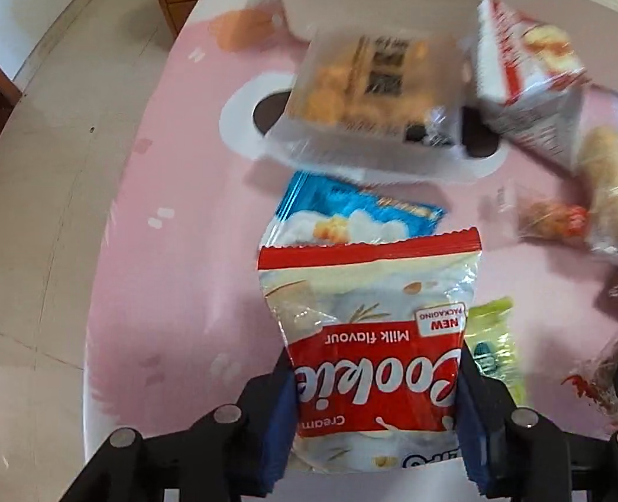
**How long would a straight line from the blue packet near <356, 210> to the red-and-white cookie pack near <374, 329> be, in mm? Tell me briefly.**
The distance is about 75mm.

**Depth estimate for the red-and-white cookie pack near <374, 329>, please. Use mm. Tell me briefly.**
That's 98mm.

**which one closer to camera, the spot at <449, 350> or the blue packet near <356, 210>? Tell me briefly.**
Going with the spot at <449, 350>.

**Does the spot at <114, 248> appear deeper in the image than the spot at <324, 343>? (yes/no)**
yes

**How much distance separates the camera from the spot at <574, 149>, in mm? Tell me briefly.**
Estimated at 162mm.

